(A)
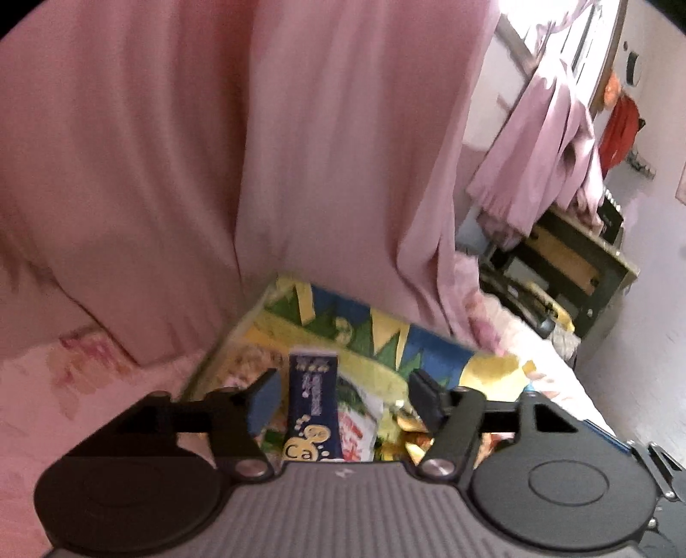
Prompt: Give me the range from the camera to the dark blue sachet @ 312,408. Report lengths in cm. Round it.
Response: 22 centimetres

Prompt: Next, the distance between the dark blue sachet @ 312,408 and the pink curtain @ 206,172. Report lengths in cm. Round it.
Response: 25 centimetres

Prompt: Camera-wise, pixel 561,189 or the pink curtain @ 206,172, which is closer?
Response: the pink curtain @ 206,172

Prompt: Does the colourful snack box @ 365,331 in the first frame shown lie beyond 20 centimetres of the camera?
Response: yes

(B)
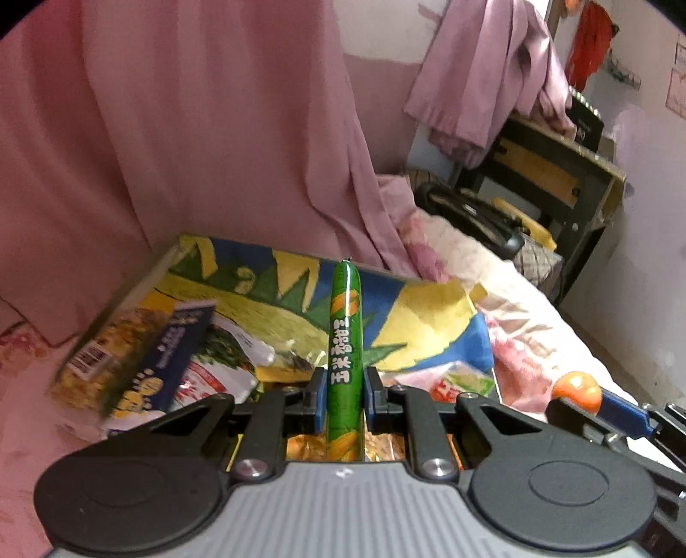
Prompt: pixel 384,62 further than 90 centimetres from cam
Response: no

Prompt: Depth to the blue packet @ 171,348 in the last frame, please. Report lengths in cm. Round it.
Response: 21 centimetres

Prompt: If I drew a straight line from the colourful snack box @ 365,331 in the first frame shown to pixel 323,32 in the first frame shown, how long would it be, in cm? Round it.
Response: 34 centimetres

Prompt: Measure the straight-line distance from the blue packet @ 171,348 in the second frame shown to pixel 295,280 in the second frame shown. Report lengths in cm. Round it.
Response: 17 centimetres

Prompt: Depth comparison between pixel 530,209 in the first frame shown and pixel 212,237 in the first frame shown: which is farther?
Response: pixel 530,209 in the first frame shown

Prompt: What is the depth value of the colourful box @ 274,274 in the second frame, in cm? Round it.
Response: 35 centimetres

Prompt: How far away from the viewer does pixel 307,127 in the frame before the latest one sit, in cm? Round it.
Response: 31 centimetres

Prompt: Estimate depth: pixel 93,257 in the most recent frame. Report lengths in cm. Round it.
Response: 28 centimetres

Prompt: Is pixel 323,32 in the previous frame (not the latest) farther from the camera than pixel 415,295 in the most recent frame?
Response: no

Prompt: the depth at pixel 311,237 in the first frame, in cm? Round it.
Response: 40 centimetres

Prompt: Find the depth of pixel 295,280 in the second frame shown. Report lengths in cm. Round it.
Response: 35 centimetres

